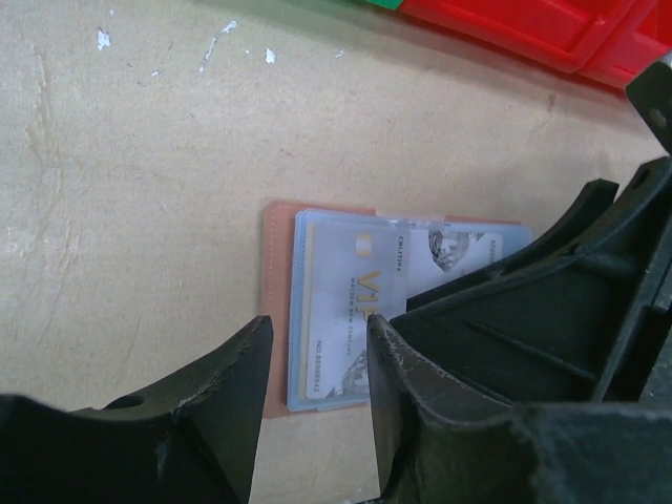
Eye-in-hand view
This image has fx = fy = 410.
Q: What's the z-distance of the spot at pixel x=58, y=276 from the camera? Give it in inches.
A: It's roughly 6.4 inches from the lens.
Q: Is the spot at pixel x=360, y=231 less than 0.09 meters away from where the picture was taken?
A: No.
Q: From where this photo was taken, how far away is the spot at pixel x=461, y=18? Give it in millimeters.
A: Somewhere near 200 millimeters.
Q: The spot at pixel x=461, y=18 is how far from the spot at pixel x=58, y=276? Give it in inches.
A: Close to 8.6 inches.
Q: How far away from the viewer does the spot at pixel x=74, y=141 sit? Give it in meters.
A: 0.165 meters from the camera.
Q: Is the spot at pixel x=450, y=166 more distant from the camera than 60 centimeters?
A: No.
